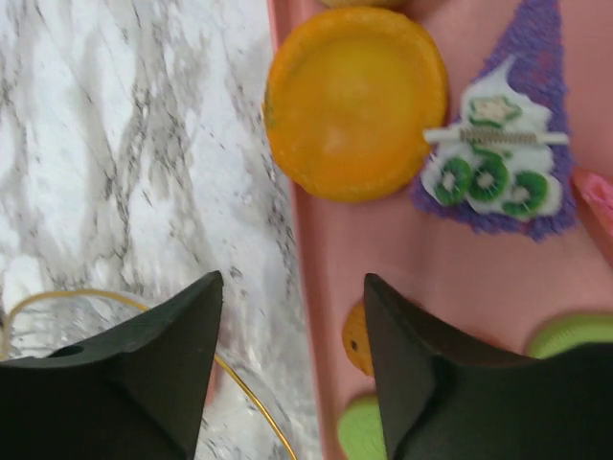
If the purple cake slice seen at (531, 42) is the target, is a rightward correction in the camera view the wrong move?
No
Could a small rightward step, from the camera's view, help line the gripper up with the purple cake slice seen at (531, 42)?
Yes
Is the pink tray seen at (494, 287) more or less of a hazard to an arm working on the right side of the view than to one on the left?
More
